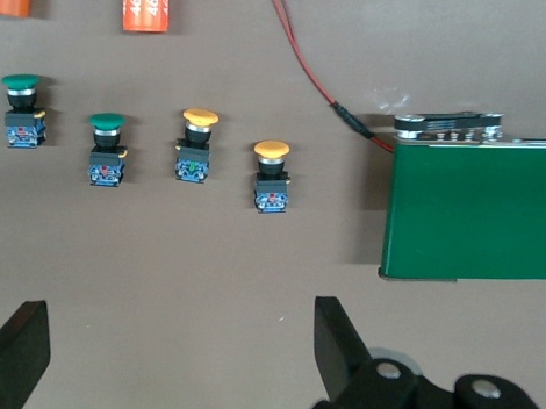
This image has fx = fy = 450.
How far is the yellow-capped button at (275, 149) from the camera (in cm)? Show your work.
True size ≈ 3.8 cm
Opposite edges: (254, 149), (289, 149)
Apparent size = 289 - 254 = 35 px
Depth = focal length × true size / apparent size = 450 × 3.8 / 35 = 48.9 cm
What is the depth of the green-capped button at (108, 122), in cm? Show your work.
True size ≈ 3.6 cm
Opposite edges: (90, 122), (123, 122)
Apparent size = 123 - 90 = 33 px
Depth = focal length × true size / apparent size = 450 × 3.6 / 33 = 49.1 cm
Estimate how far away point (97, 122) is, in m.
0.482
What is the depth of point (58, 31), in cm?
49.2
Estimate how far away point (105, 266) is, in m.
0.557
